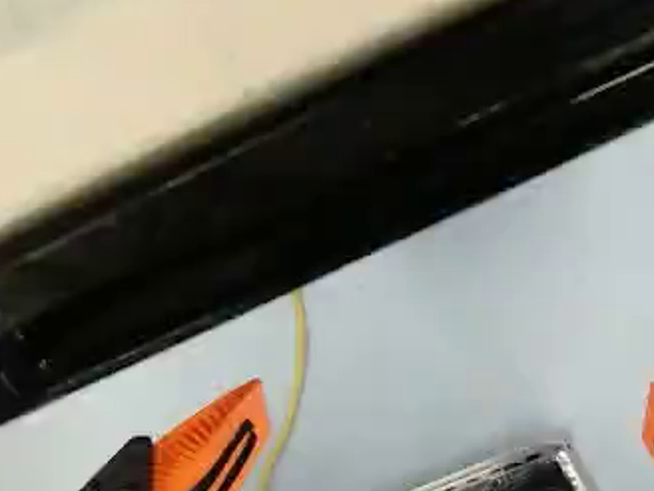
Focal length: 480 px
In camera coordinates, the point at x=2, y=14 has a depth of 12.2 centimetres.
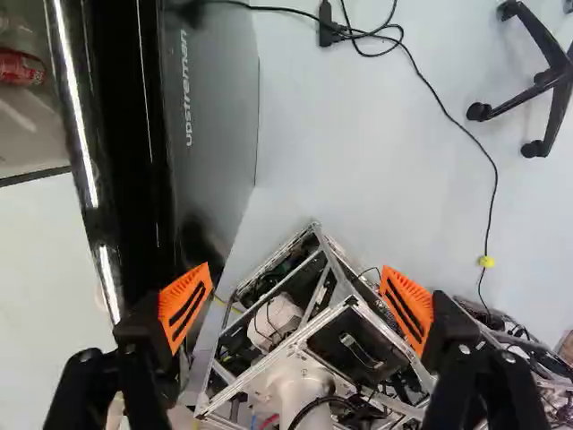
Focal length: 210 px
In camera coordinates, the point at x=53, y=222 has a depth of 86.1 centimetres.
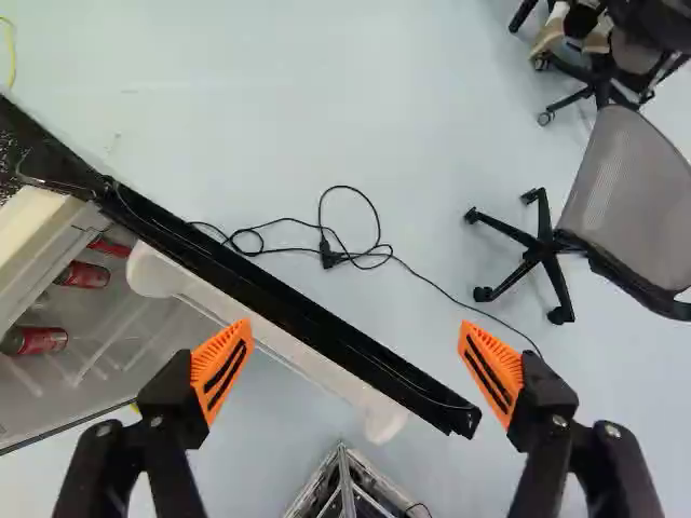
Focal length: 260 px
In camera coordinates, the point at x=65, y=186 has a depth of 25.3 centimetres.
